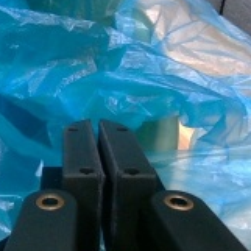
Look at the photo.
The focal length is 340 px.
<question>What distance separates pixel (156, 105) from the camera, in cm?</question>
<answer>14 centimetres</answer>
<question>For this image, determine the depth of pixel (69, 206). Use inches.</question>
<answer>3 inches</answer>
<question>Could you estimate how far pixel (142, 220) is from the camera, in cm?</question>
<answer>8 centimetres</answer>
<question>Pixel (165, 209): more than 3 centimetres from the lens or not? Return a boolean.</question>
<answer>True</answer>
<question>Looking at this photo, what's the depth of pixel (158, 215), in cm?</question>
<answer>7 centimetres</answer>
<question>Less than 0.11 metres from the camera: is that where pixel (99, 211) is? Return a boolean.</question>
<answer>True</answer>
